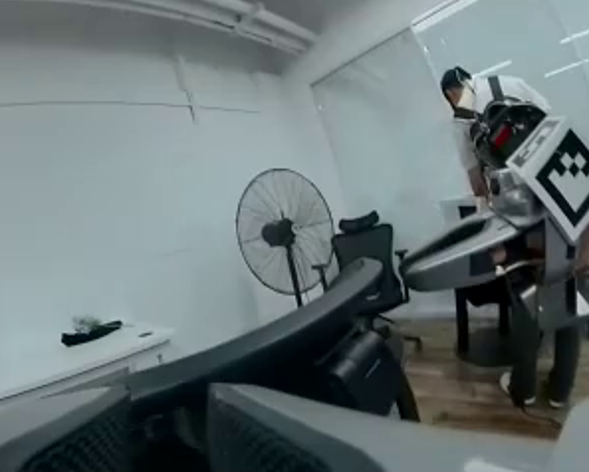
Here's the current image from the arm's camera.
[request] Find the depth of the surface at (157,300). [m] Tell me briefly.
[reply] Its depth is about 1.64 m.
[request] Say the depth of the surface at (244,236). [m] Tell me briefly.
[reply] Estimated at 1.91 m.
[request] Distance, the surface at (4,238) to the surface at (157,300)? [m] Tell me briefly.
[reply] approx 0.95 m
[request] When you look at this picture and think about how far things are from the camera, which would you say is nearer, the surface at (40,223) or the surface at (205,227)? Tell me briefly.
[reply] The surface at (40,223), I think.
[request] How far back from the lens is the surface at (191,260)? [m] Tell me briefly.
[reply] It's 1.88 m away.
